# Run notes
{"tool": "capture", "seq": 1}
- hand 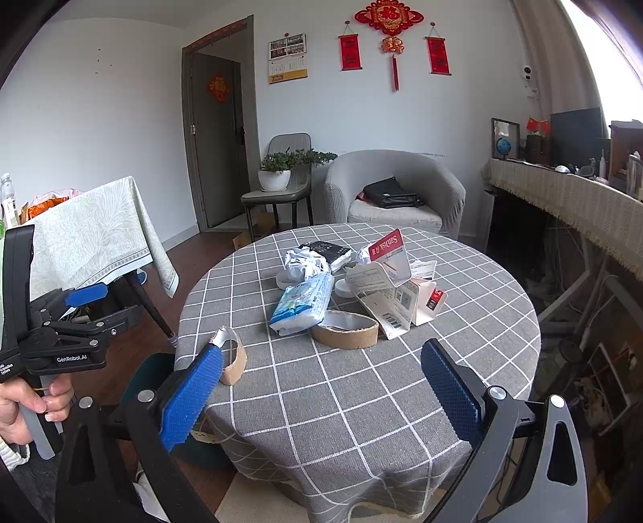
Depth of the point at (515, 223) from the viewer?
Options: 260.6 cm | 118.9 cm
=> 118.9 cm
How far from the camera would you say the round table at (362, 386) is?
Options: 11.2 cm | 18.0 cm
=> 18.0 cm
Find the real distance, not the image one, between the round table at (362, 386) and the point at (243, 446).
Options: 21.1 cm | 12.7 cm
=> 12.7 cm
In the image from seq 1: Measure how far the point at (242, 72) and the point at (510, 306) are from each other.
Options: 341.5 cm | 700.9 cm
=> 341.5 cm
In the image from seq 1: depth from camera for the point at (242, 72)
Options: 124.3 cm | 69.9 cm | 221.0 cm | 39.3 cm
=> 221.0 cm
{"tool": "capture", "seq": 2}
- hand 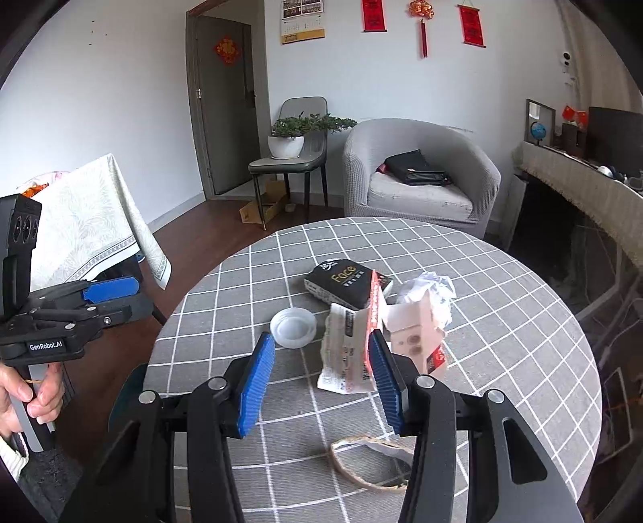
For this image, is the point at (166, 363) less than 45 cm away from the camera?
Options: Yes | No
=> Yes
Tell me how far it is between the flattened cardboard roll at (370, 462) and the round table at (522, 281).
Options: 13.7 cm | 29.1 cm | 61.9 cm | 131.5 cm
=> 29.1 cm
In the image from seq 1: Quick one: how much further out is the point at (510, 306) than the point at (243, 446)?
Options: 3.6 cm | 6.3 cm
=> 6.3 cm
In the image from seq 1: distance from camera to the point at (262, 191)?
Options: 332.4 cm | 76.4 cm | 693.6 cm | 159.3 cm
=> 159.3 cm
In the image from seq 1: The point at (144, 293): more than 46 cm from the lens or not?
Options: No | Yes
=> Yes
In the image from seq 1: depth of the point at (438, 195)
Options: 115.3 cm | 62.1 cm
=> 115.3 cm
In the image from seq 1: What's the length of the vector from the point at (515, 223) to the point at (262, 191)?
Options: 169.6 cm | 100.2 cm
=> 169.6 cm
